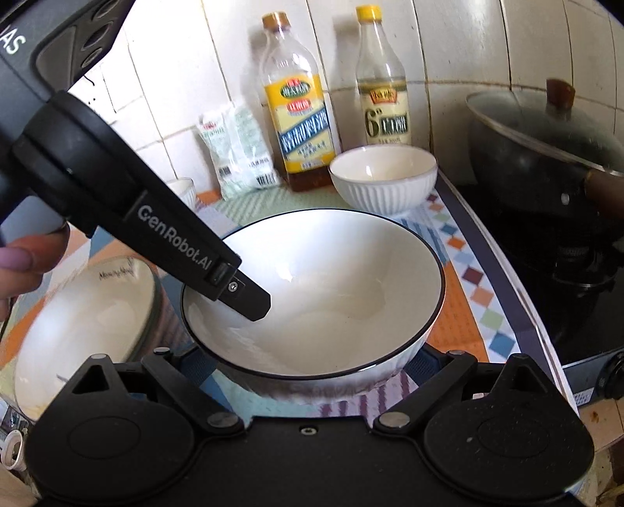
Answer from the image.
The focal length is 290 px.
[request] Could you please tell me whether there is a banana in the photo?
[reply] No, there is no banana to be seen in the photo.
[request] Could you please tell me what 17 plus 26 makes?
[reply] 17 plus 26 makes 43.
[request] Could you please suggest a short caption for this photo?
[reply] Gripper reaching into a kitchen bowl
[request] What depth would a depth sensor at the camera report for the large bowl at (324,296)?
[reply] I'd say 15.9 cm.
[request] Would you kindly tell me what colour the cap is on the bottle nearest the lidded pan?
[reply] Yellow
